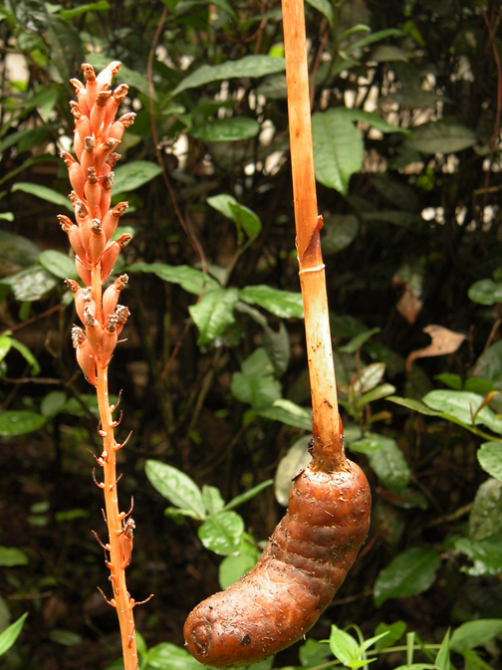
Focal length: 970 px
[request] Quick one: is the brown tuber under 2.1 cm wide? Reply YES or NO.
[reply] NO
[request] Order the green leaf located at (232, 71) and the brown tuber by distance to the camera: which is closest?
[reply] the brown tuber
